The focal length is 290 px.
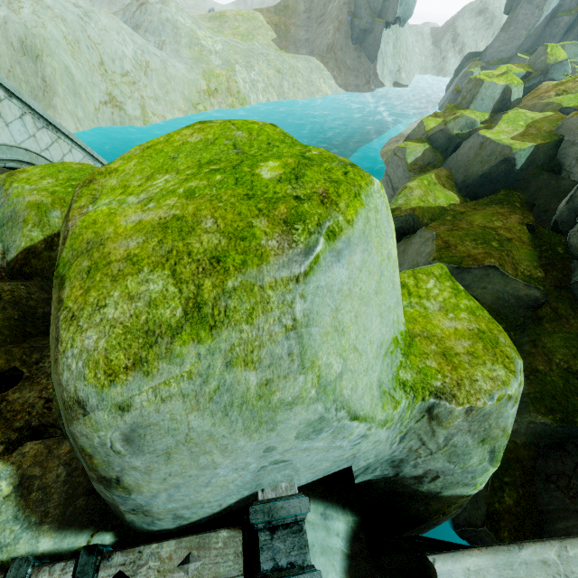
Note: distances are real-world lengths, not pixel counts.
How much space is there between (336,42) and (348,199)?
57219mm

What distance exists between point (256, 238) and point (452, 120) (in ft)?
71.9

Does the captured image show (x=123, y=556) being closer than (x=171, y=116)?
Yes

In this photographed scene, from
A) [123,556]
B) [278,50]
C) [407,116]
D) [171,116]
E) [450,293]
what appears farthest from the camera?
[407,116]

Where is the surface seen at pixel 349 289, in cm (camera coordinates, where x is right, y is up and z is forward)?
(39, 0, 188)

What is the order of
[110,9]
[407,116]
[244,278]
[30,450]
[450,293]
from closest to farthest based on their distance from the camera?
[244,278]
[30,450]
[450,293]
[407,116]
[110,9]

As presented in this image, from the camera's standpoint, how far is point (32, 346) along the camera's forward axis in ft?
11.1

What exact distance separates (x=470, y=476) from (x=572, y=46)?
50.3 m

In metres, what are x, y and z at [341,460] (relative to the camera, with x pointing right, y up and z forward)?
(0.45, -1.46, 2.46)

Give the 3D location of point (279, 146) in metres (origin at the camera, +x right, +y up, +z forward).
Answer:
(-0.08, 1.27, 2.58)

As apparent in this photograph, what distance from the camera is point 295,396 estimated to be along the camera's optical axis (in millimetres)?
1636

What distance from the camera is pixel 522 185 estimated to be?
14.3 meters

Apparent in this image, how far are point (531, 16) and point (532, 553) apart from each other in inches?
2166

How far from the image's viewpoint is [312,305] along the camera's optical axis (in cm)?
163

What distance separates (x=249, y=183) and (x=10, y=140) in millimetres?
6831

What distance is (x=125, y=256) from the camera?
1677 millimetres

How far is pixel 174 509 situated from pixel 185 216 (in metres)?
2.01

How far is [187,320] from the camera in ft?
4.89

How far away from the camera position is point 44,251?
14.5ft

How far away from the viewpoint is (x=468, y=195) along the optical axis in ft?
50.9

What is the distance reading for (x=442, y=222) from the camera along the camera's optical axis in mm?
12508

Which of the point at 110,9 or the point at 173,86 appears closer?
the point at 173,86

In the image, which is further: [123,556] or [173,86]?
[173,86]
